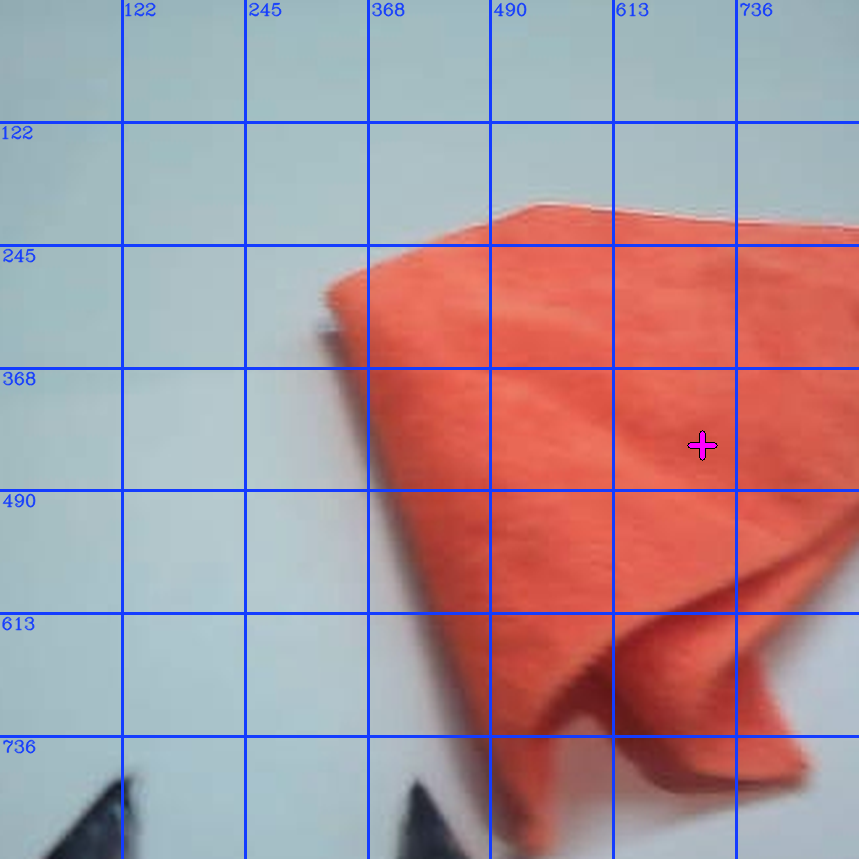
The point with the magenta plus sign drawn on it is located 213 mm from the end effector's fingertips.
